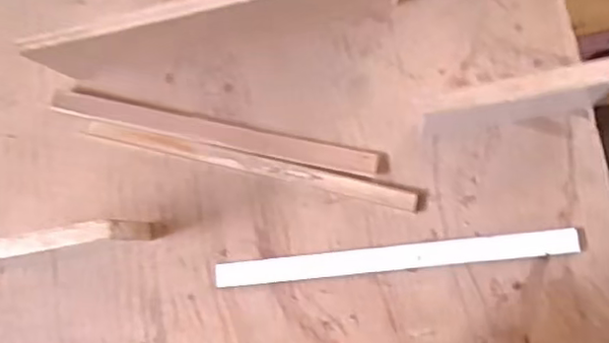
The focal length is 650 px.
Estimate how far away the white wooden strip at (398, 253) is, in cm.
57.1
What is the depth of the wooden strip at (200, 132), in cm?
61.0
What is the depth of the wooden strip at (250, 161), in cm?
59.5
